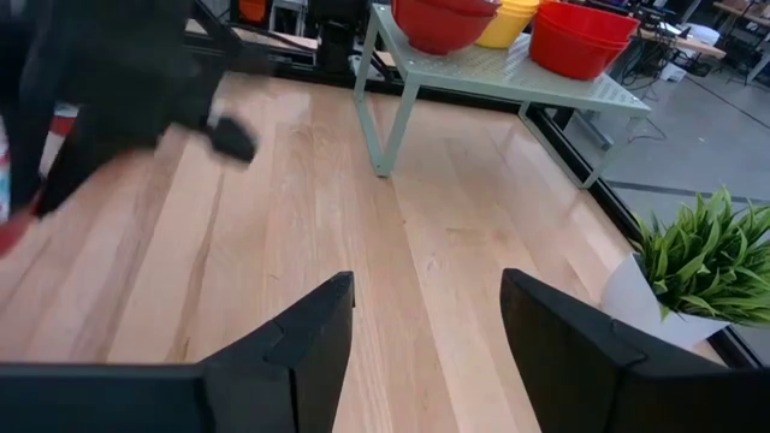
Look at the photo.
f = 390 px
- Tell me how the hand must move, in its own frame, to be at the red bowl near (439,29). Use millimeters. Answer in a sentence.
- In the end effector's own frame, reaching the red bowl near (439,29) takes a move of 43 mm to the right, 98 mm up and 338 mm forward.
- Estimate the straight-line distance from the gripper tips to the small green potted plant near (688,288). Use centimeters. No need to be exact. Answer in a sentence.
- The distance separating the small green potted plant near (688,288) from the fingertips is 29 cm.
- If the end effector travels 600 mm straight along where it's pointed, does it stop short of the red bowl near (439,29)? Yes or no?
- no
